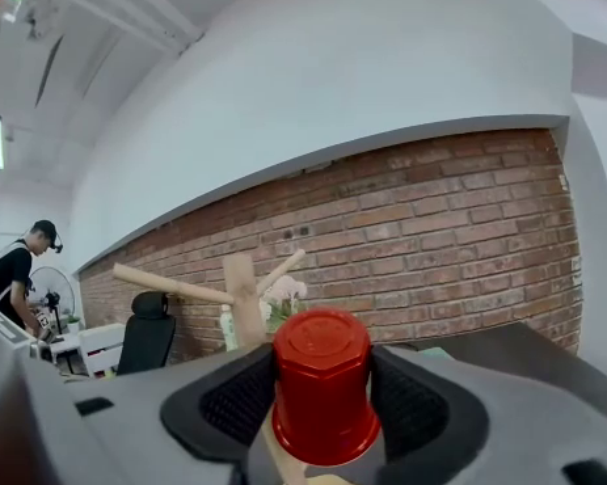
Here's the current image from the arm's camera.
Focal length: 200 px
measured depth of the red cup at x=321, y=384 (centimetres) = 8.5
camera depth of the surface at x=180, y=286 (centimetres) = 10.5
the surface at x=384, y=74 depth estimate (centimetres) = 51.5
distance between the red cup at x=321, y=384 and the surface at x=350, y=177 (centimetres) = 70.1
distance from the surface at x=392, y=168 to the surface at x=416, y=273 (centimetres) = 37.3
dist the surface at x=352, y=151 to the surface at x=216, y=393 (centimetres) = 69.8
